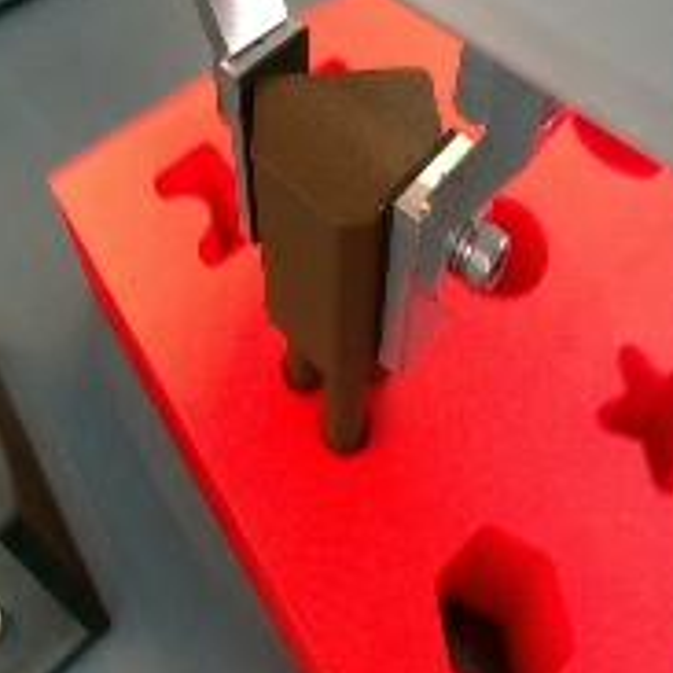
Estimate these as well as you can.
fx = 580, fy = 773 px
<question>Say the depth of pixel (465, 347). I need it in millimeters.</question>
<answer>Around 179 millimeters</answer>
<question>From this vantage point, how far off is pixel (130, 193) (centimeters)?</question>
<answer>Around 20.6 centimeters</answer>
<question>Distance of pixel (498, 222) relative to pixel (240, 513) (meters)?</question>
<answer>Around 0.125 meters</answer>
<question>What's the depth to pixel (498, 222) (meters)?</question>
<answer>Around 0.215 meters</answer>
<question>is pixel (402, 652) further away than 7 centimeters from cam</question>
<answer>Yes</answer>
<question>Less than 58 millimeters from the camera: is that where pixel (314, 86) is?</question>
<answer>No</answer>
